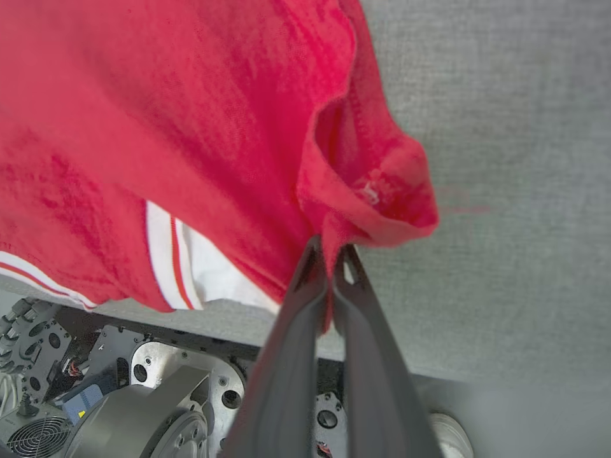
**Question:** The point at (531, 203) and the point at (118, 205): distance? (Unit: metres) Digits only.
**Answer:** 0.178

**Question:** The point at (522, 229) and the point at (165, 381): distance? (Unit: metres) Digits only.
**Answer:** 0.443

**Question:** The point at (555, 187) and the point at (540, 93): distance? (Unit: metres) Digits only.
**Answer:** 0.033

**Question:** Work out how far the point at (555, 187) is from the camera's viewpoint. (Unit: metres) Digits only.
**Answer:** 0.105

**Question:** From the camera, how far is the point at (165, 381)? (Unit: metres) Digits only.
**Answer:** 0.412

